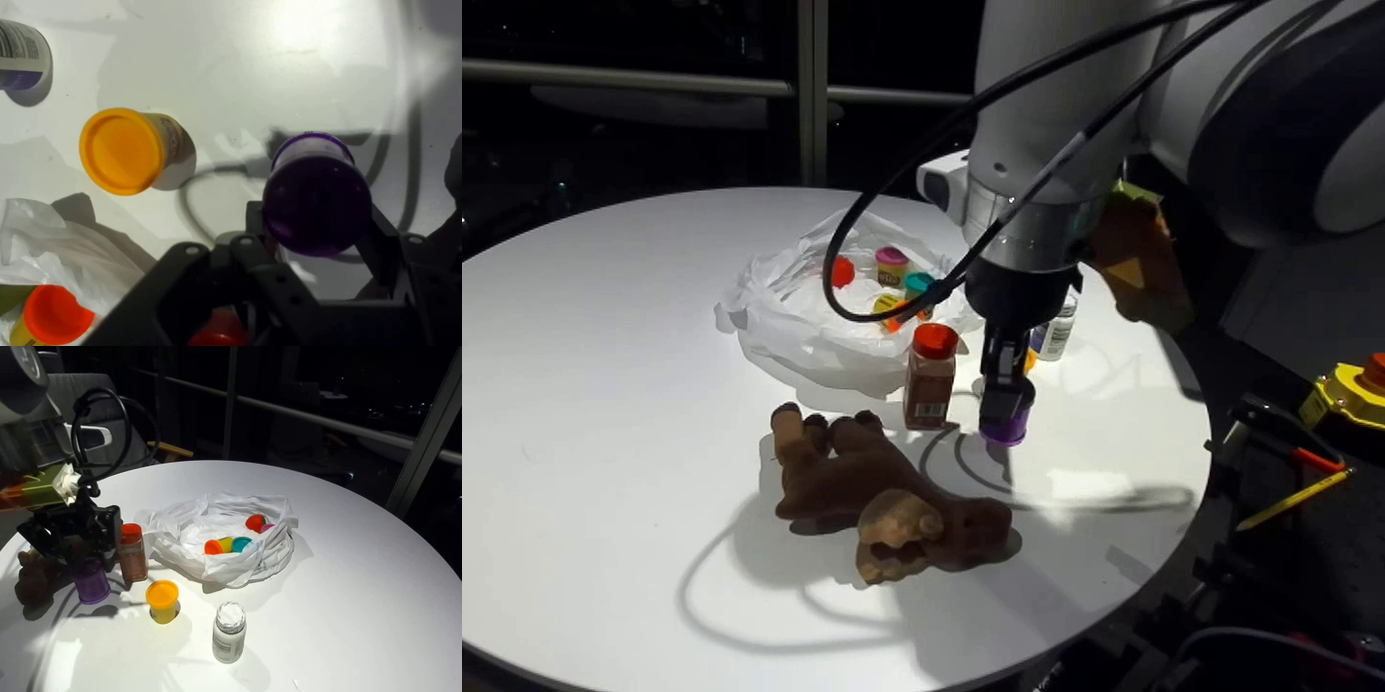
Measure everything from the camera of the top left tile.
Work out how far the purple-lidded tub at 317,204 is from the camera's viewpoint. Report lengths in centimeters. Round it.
Depth: 14 centimeters.

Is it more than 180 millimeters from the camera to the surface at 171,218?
Yes.

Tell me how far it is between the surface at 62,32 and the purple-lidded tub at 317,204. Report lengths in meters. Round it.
Roughly 0.23 meters in a straight line.

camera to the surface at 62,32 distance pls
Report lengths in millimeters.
The camera is 259 millimeters from the surface at 62,32.

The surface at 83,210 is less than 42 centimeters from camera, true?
Yes.

